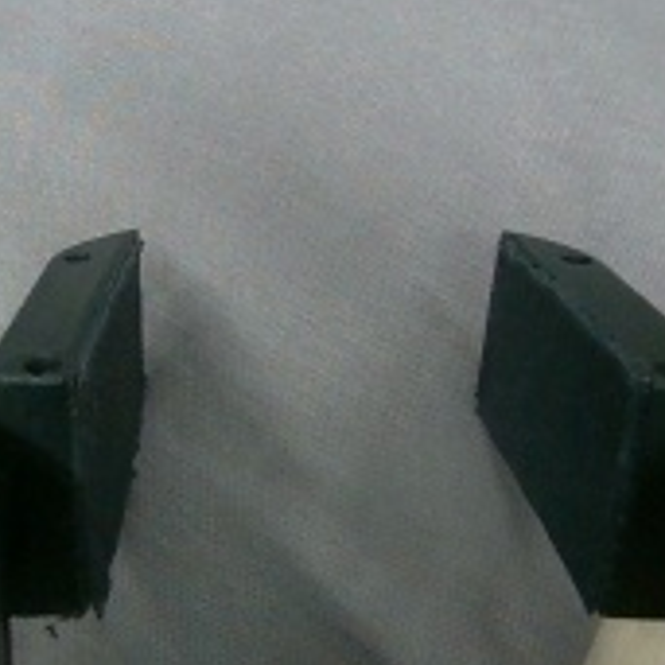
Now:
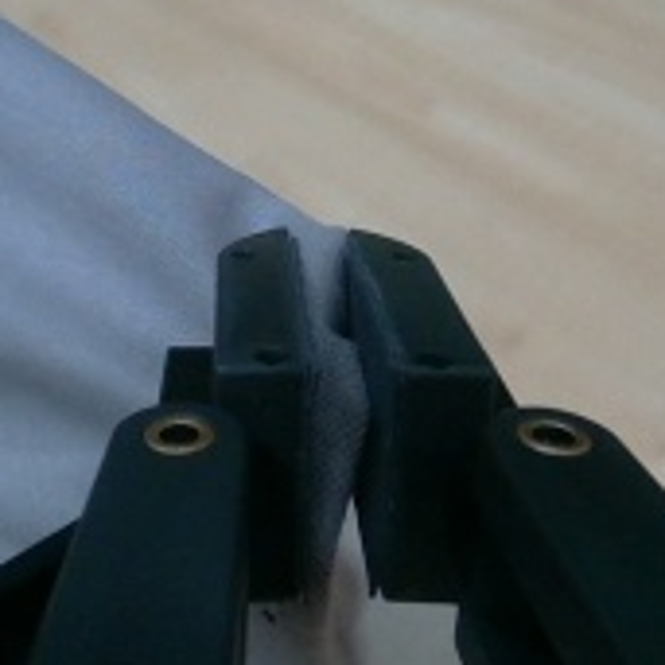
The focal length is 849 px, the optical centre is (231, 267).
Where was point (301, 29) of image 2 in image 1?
out of view
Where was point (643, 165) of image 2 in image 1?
out of view
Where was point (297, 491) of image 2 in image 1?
on the gripper
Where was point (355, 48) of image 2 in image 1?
out of view
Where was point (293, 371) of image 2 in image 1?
on the gripper
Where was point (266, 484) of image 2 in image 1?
on the gripper
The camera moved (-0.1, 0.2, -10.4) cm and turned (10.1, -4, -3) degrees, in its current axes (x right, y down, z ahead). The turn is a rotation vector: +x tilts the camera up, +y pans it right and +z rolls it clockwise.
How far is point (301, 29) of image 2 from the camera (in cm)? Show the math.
In image 1: out of view, so can't triangulate
Depth by eye ≈ 31.2 cm
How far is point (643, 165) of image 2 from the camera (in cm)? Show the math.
In image 1: out of view, so can't triangulate
Depth by eye ≈ 25.9 cm
